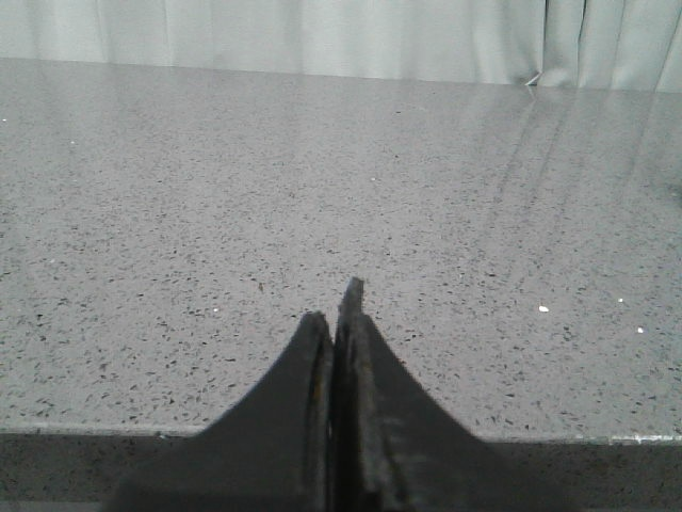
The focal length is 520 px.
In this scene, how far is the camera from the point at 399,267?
0.292m

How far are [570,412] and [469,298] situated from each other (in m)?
0.078

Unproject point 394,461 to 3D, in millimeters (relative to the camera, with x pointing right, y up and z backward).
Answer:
(6, -28, -65)

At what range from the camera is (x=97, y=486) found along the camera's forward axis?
19.1 centimetres

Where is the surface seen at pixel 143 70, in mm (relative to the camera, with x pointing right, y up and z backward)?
(-268, 218, -711)

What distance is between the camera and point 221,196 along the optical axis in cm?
36.3

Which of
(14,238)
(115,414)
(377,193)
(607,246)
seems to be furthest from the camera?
(377,193)

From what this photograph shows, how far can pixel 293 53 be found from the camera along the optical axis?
74.5cm

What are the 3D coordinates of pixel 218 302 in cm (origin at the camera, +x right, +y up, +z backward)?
(-6.0, -3.4, -25.3)

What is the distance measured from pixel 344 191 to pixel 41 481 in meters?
0.252

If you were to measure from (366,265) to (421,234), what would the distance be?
5.5cm

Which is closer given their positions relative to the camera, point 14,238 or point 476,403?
point 476,403

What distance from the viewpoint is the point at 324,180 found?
0.399 meters

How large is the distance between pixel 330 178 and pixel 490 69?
1.532 ft

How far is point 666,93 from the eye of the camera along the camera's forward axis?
0.763 metres

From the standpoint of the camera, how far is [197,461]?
0.202 ft

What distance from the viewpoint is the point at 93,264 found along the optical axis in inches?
10.92

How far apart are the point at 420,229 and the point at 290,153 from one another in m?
0.165

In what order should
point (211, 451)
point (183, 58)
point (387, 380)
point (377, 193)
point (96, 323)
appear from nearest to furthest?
point (211, 451)
point (387, 380)
point (96, 323)
point (377, 193)
point (183, 58)

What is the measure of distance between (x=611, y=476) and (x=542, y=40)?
67.1 cm

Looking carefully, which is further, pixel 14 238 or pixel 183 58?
pixel 183 58

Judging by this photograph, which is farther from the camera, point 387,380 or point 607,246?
point 607,246

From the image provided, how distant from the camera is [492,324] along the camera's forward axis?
0.249 metres
